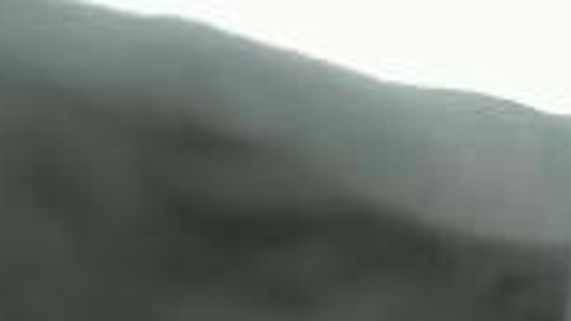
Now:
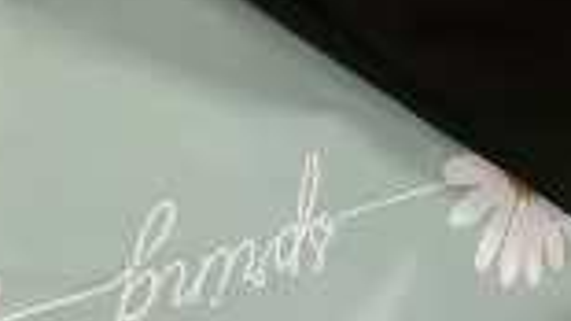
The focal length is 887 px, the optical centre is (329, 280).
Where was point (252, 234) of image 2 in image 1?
out of view
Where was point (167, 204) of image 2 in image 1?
out of view
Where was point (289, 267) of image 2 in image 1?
out of view
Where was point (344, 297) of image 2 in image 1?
out of view
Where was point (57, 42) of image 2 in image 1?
out of view
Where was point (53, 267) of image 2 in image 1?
out of view
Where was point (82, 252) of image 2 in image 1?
out of view
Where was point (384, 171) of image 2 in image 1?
out of view
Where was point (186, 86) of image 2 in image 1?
out of view
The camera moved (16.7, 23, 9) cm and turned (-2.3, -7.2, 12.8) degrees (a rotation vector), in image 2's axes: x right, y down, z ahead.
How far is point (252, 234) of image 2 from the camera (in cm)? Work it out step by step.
Same point in image 1: out of view, so can't triangulate
Depth by eye ≈ 31.6 cm
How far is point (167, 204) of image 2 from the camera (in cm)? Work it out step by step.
Same point in image 1: out of view, so can't triangulate
Depth by eye ≈ 29.3 cm
